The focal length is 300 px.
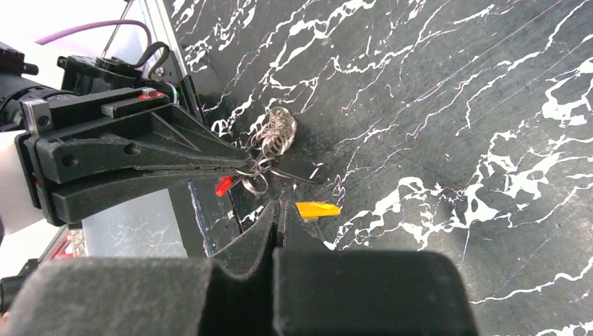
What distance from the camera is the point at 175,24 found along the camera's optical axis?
50.6cm

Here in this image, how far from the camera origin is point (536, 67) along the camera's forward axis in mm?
208

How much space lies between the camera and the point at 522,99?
0.693 ft

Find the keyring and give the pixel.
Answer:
(274, 133)

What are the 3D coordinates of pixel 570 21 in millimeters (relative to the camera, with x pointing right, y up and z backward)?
(180, 99, -198)

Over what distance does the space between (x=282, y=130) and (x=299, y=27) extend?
0.118 meters

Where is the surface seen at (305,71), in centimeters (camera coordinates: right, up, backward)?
(1.0, 10.9, -33.0)

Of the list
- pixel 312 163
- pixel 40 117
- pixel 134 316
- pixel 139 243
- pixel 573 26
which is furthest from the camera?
pixel 139 243

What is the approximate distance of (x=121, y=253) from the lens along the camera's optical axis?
582 millimetres

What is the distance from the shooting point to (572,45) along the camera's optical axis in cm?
19.7

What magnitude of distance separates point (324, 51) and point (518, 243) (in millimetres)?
242

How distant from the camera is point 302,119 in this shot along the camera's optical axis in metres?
0.329

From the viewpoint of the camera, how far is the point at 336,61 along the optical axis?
0.307 meters

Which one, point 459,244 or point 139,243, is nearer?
point 459,244

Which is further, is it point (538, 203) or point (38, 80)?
point (38, 80)

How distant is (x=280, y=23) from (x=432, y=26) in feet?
0.587

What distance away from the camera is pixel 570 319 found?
190 mm

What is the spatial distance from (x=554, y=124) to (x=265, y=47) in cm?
29.7

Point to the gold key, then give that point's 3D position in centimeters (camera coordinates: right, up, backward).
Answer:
(319, 210), at (1.2, -2.1, -16.4)
